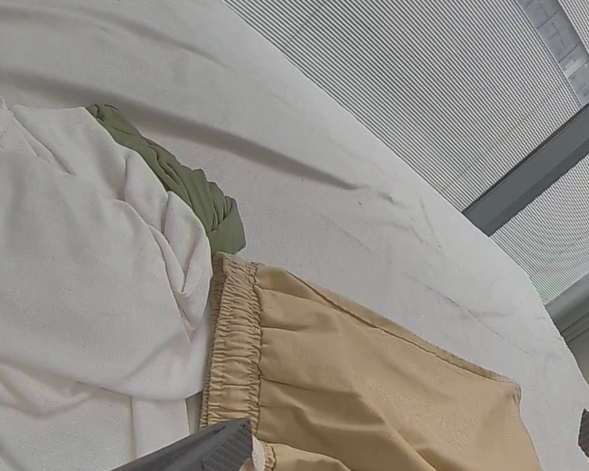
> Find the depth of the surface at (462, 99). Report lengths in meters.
It's roughly 1.105 m from the lens.
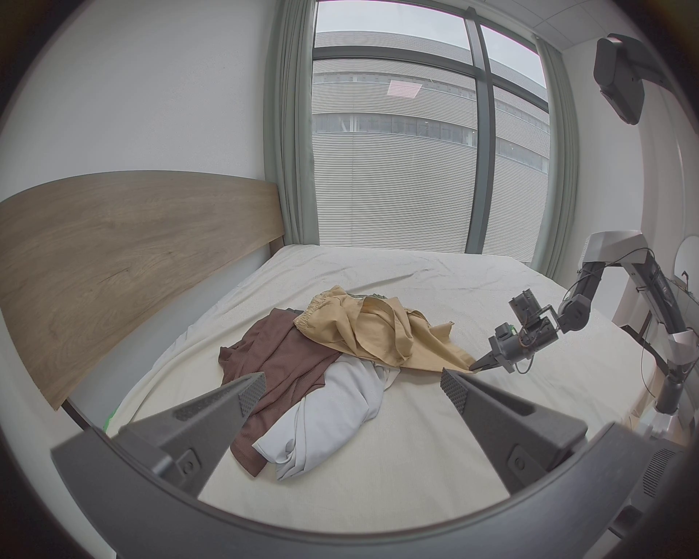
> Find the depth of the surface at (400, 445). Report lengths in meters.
It's roughly 0.248 m from the lens.
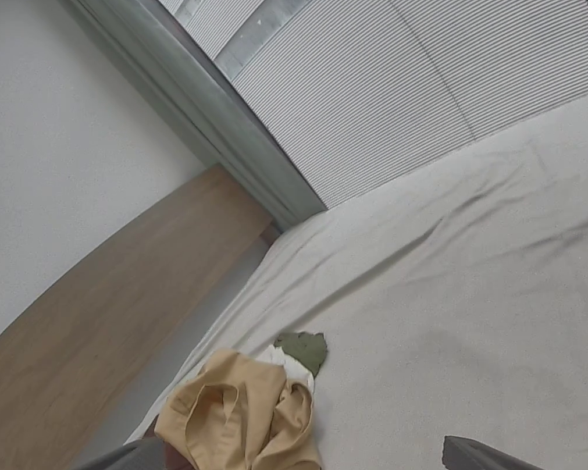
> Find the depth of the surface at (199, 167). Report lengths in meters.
It's roughly 1.471 m from the lens.
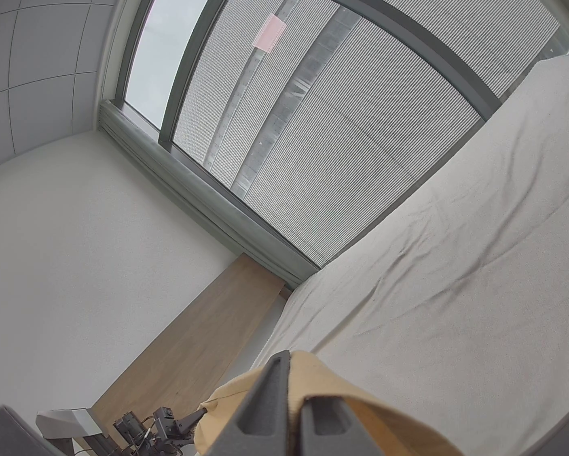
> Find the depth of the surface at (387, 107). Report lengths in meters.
It's roughly 0.903 m from the lens.
